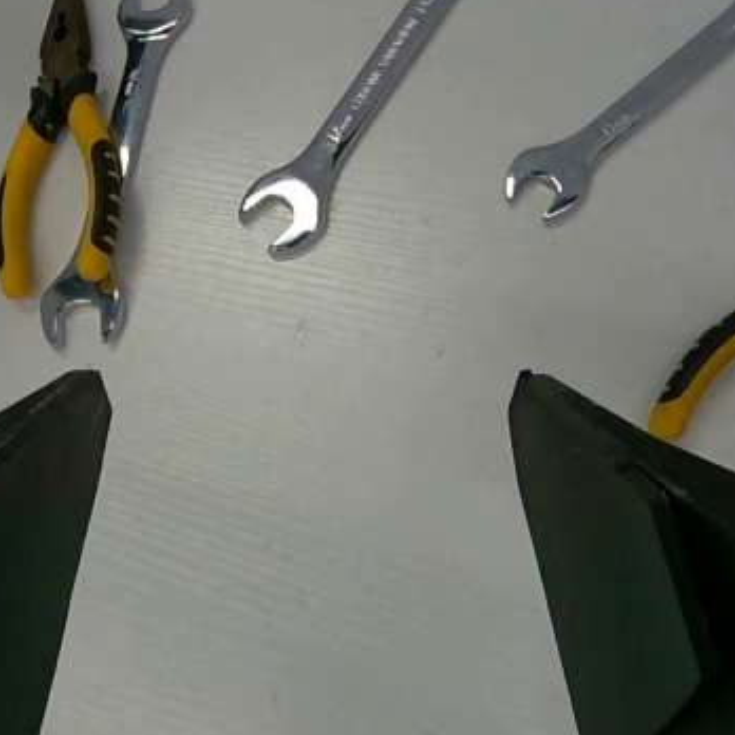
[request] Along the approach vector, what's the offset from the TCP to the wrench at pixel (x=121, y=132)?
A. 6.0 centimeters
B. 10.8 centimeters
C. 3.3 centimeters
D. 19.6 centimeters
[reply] D
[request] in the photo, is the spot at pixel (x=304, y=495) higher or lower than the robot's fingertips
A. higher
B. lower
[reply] B
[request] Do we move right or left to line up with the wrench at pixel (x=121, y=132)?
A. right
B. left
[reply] B
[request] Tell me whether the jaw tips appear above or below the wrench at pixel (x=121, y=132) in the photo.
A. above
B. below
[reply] B
